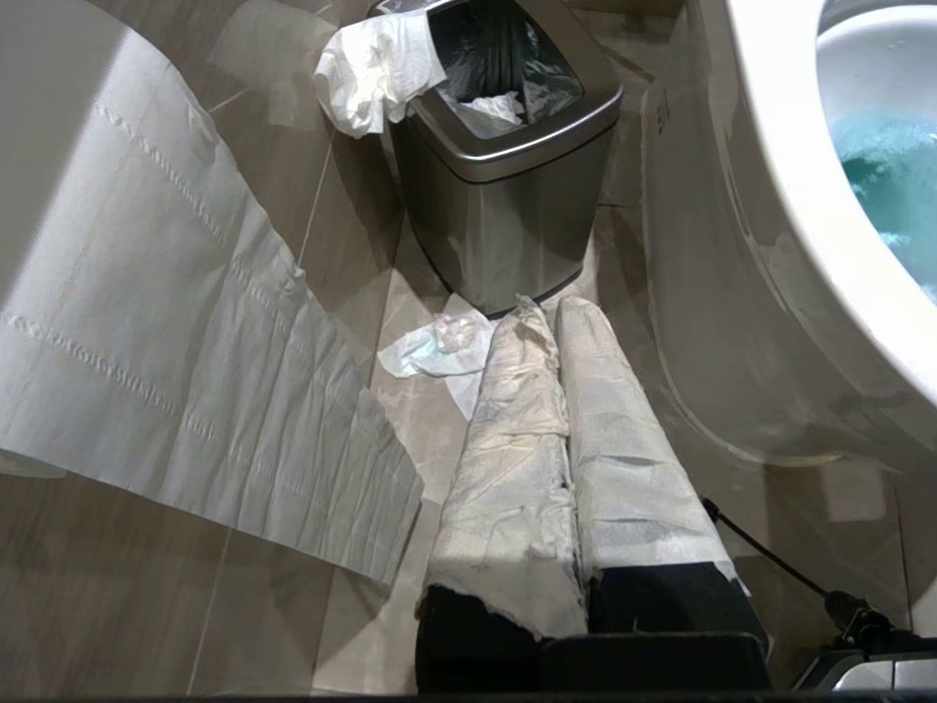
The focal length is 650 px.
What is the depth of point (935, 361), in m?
0.327
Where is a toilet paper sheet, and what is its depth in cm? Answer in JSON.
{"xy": [106, 290], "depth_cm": 16.0}
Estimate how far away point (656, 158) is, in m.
0.759
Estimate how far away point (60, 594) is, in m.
0.285
